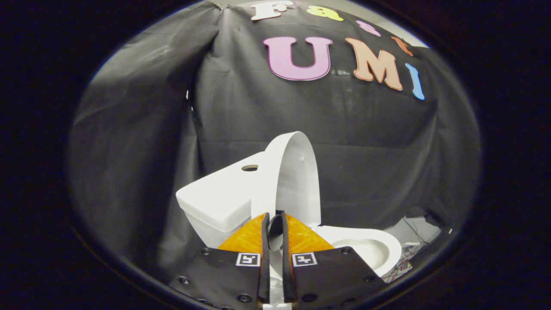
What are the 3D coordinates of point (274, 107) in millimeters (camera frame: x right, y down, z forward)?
(-17, -251, 546)

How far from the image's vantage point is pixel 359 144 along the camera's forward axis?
59.0 centimetres

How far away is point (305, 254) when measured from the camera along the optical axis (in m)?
0.07

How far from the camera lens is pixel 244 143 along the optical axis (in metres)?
0.58

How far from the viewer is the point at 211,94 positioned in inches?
19.83

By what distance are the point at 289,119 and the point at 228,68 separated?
1.330 feet

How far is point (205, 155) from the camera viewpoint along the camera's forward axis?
589mm

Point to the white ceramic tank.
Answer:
(219, 198)

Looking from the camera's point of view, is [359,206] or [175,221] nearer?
[175,221]

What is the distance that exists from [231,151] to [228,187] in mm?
401

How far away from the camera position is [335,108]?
0.54 meters

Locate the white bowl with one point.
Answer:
(369, 248)

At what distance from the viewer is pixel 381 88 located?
457 millimetres

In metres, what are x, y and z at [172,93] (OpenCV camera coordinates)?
(-0.392, -0.284, 0.349)

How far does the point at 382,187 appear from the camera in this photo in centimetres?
64.8

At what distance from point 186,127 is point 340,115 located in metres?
0.67

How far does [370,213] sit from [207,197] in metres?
0.91

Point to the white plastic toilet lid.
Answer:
(296,180)

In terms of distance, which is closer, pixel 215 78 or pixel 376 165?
pixel 215 78
